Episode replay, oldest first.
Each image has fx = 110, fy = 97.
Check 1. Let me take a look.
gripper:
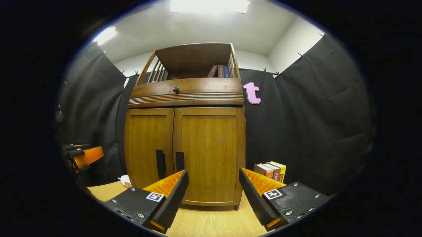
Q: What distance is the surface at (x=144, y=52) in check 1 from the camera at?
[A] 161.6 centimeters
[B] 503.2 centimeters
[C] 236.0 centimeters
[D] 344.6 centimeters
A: [A]
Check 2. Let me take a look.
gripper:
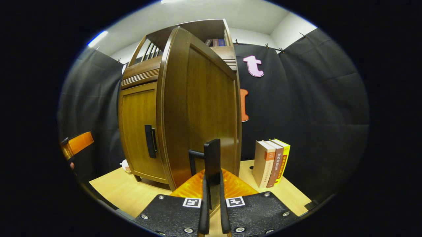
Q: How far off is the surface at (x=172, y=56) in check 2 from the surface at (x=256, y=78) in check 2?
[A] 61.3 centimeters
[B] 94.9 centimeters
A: [B]
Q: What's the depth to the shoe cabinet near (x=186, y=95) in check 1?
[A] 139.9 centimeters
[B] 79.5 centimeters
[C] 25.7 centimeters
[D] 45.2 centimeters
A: [D]
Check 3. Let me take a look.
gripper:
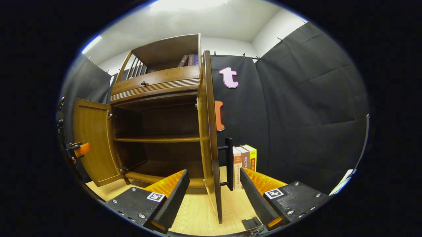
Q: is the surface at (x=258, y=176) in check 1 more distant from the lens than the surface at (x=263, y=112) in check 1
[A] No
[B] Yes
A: [A]
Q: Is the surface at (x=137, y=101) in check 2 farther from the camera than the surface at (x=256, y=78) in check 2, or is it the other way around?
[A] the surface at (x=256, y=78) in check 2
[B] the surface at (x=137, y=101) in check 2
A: [A]
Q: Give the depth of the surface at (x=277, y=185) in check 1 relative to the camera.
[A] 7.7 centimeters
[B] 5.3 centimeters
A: [A]
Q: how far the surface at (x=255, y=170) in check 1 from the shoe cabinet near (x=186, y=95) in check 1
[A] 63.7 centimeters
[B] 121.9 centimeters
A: [A]
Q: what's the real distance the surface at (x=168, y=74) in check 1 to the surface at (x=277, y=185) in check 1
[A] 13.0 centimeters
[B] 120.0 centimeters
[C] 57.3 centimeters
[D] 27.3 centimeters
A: [B]
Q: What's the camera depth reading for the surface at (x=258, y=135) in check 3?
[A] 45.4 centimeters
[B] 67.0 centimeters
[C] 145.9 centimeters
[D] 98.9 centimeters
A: [D]
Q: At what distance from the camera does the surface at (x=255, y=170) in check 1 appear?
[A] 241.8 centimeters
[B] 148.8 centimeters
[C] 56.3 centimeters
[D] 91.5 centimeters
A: [C]
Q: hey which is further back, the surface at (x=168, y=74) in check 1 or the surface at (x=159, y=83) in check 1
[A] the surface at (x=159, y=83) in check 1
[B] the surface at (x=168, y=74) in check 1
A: [B]
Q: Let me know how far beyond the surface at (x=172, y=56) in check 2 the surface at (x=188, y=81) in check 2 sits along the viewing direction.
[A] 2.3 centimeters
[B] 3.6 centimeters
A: [B]
